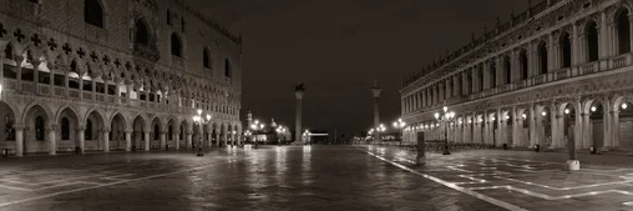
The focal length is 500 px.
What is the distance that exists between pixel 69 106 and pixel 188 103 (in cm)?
2333

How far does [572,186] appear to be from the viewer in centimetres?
1325

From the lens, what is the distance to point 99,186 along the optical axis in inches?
564

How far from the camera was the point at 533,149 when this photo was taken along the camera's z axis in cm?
4094

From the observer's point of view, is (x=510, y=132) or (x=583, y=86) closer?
(x=583, y=86)

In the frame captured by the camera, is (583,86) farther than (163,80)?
No

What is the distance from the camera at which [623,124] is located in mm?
32308

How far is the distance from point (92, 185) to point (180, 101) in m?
45.9

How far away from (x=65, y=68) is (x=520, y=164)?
3284 centimetres

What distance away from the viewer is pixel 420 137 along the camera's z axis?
24185mm

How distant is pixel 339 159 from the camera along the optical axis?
3037cm

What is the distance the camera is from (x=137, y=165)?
966 inches

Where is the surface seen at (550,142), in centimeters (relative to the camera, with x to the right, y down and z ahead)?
(1897, 304, 4056)

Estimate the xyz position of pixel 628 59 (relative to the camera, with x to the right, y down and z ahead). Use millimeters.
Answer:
(18856, -2784, 30044)

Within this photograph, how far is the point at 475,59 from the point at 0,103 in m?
45.3

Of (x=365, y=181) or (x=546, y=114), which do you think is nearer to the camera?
(x=365, y=181)

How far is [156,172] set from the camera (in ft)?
64.1

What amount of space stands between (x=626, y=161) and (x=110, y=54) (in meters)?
39.8

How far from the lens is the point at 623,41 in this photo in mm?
32108

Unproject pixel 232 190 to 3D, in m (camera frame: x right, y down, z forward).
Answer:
(-2.16, 2.18, 13.02)

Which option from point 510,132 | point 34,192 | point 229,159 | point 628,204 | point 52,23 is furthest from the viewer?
point 510,132

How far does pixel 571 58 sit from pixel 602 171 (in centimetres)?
2136

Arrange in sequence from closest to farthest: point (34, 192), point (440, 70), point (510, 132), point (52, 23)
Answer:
point (34, 192) → point (52, 23) → point (510, 132) → point (440, 70)
